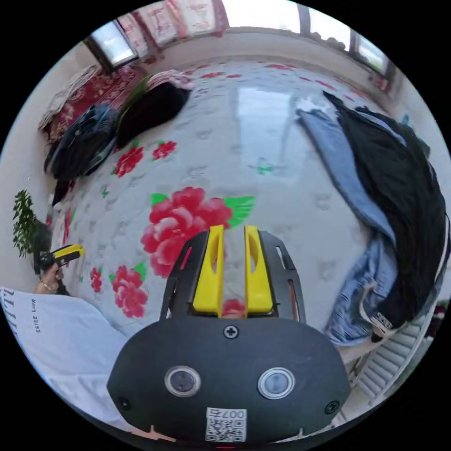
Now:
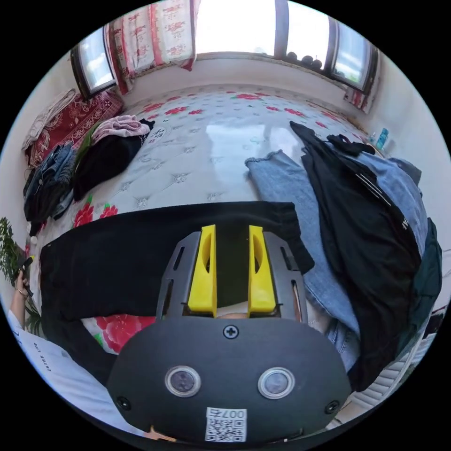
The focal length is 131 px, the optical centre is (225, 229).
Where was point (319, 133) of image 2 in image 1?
[348, 104]
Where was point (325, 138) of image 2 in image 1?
[353, 108]
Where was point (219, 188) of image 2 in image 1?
[277, 127]
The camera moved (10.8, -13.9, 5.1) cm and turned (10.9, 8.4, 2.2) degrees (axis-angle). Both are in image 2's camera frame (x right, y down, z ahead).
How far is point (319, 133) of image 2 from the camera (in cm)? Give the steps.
Same point in image 1: (348, 104)
Lens distortion: too large to triangulate
Estimated depth ≈ 48.9 cm
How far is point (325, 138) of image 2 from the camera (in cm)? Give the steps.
Same point in image 1: (353, 108)
Lens distortion: too large to triangulate
Estimated depth ≈ 47.1 cm
